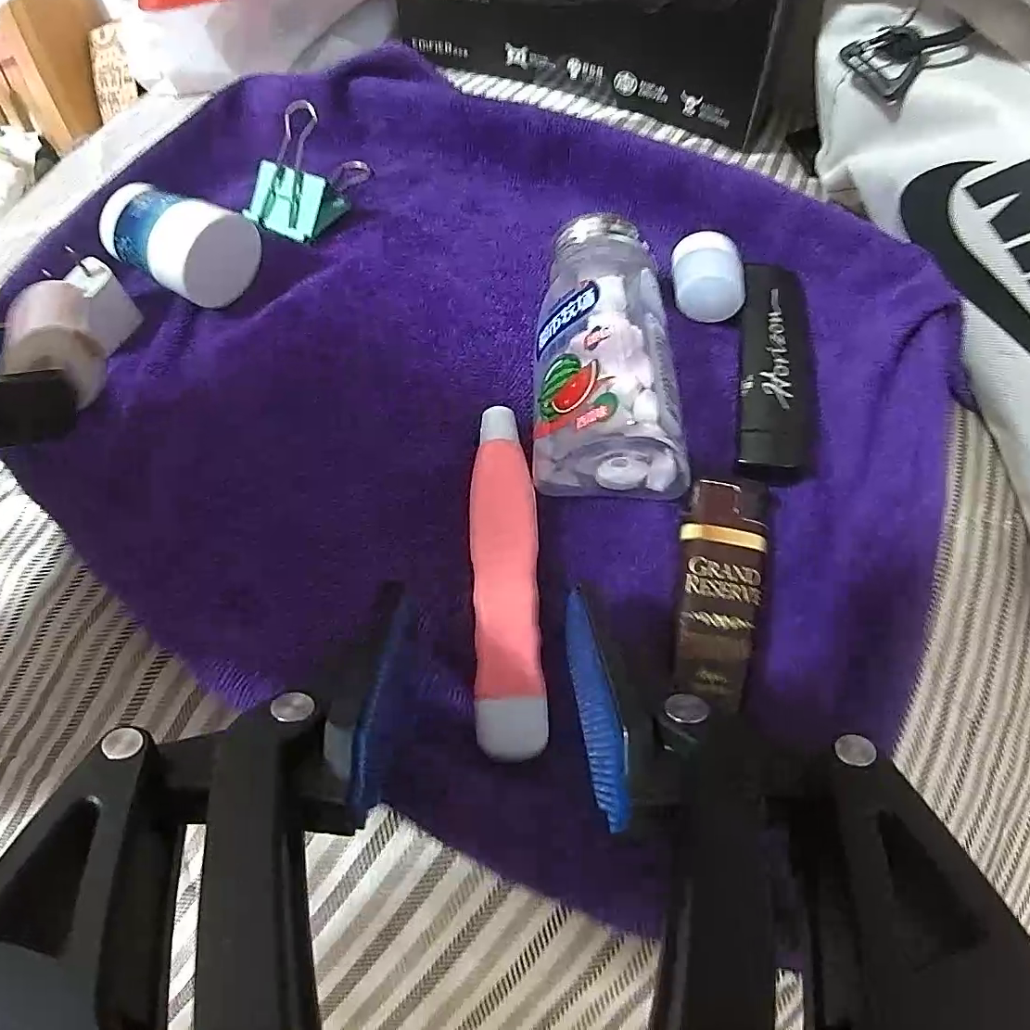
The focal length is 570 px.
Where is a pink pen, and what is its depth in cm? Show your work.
Pixel: (505, 534)
Edges: (474, 584), (536, 582)
Apparent span = √((536 − 474)² + (584 − 582)²) = 62 px
Actual span ≈ 1.5 cm
Distance from the camera = focal length × actual span ÷ apparent span = 570 × 1.5 ÷ 62 = 13.8 cm
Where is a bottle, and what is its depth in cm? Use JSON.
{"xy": [608, 425], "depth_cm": 12.2}
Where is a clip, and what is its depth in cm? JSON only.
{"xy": [294, 203], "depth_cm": 20.0}
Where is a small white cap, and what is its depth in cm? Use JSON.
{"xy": [706, 261], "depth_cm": 16.2}
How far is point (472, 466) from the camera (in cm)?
15.7
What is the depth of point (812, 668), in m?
0.116
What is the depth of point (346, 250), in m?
0.202
